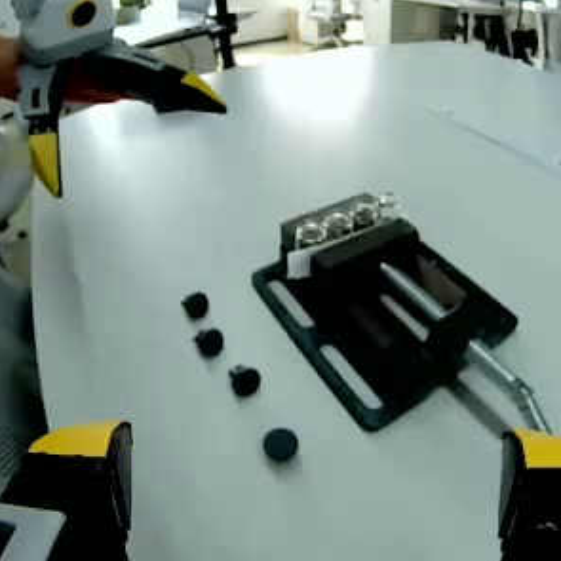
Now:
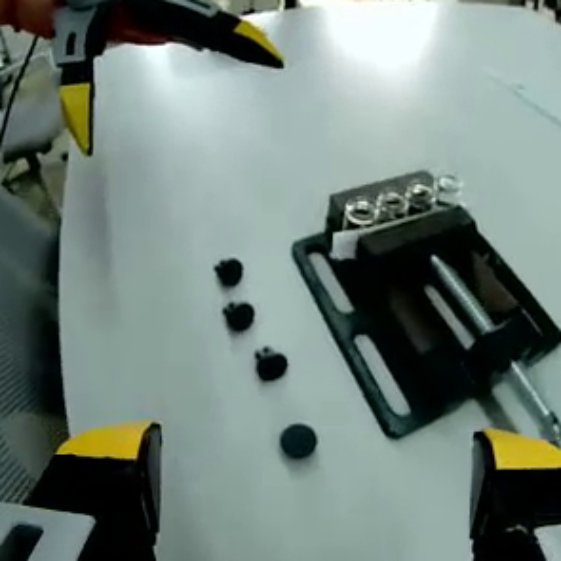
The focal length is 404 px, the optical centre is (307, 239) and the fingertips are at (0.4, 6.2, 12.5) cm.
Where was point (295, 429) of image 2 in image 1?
[276, 434]
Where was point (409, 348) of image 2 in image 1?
[372, 346]
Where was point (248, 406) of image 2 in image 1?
[227, 420]
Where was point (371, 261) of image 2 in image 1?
[325, 275]
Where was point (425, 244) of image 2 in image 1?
[373, 254]
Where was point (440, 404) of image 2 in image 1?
[410, 395]
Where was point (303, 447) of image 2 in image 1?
[285, 450]
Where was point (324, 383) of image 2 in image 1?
[297, 391]
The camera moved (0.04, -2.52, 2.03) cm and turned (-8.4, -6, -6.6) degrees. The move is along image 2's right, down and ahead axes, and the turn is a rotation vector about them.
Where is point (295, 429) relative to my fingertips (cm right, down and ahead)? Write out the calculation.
Same point in image 1: (276, 434)
Lens distortion: large, but it has little effect on this depth
Corrected for the turn = (276, 434) rotated by (8.4, 6, 6.6) degrees = (301, 363)
Disparity in y = 363 − 429 = -66 px
Pixels from centre = 363 − 239 = 124 px
Depth = (focal length × move down − pixels from centre × move ahead) ÷ disparity = (404 × (-2.52) − 124 × 2.03) ÷ (-66) = (-1018.08 − 251.72) ÷ (-66) = -1269.8 ÷ (-66) = 19.2 cm
Right of the camera ≈ -0.6 cm
Down from the camera ≈ 9.8 cm
From the fingertips = (right, down, depth) − fingertips = (-0.6, 9.8, 19.2) − (0.4, 6.2, 12.5) = (-1.0, 3.6, 6.7) cm
Between the fingers? no
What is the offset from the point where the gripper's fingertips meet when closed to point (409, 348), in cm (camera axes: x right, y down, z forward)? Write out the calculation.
Same point in image 1: (372, 346)
Lens distortion: small
Corrected for the turn = (372, 346) rotated by (8.4, 6, 6.6) degrees = (404, 295)
Disparity in y = 295 − 348 = -53 px
Pixels from centre = 295 − 239 = 56 px
Depth = (focal length × move down − pixels from centre × move ahead) ÷ disparity = (404 × (-2.52) − 56 × 2.03) ÷ (-53) = (-1018.08 − 113.68) ÷ (-53) = -1131.76 ÷ (-53) = 21.4 cm
Right of the camera ≈ 5.7 cm
Down from the camera ≈ 6.1 cm
From the fingertips = (right, down, depth) − fingertips = (5.7, 6.1, 21.4) − (0.4, 6.2, 12.5) = (5.3, -0.1, 8.9) cm
Between the fingers? no
